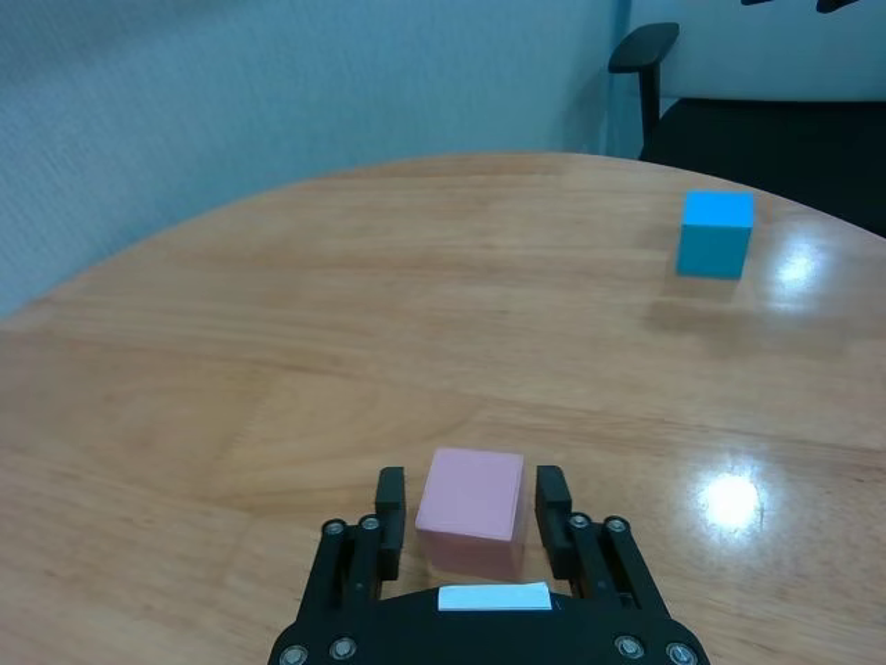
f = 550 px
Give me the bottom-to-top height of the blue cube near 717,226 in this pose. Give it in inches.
1.2
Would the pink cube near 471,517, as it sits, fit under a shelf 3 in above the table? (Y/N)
Y
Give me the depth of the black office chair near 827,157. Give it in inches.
35.1
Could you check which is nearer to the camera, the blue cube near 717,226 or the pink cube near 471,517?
pink cube
